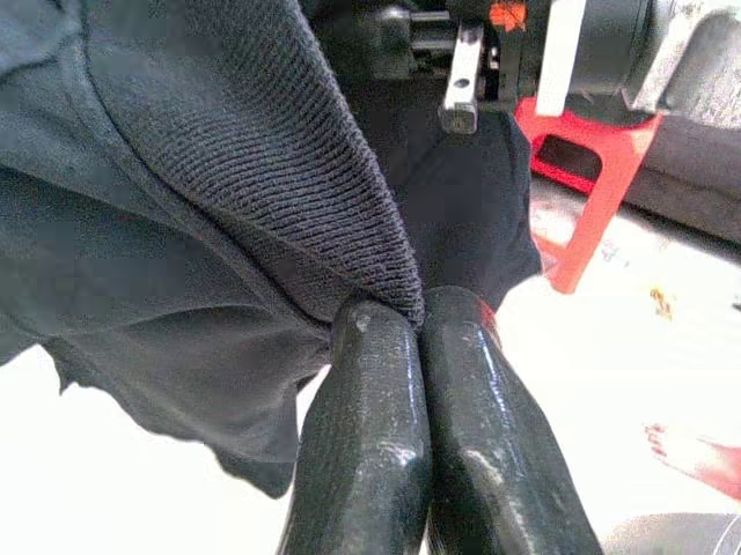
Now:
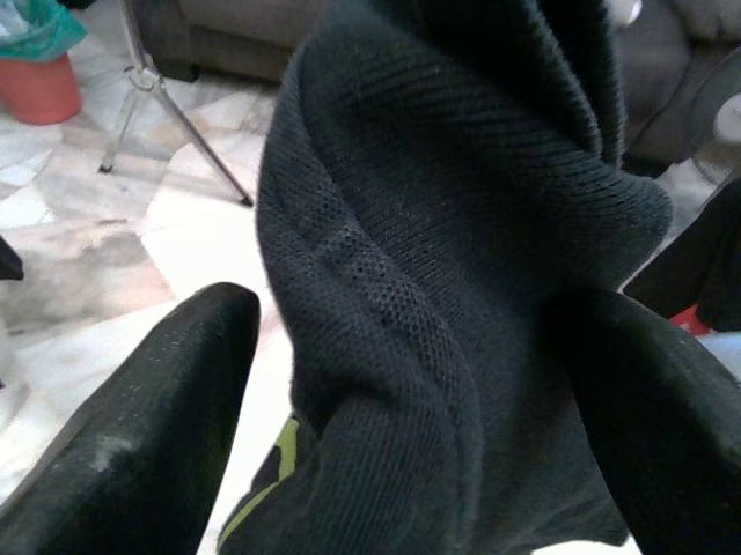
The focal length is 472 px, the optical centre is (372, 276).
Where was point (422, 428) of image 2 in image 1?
moved
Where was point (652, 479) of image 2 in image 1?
on the gripper
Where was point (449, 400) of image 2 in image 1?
on the gripper
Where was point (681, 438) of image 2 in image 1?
on the gripper
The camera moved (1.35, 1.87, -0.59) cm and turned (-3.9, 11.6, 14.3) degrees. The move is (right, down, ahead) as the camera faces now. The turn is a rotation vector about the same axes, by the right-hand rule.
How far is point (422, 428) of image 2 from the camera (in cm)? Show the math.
Match in image 1: it moved, so can't triangulate
Depth by eye ≈ 6.1 cm
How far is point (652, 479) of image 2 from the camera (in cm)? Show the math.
Match in image 1: it moves with the camera, so can't triangulate
Depth by eye ≈ 6.6 cm
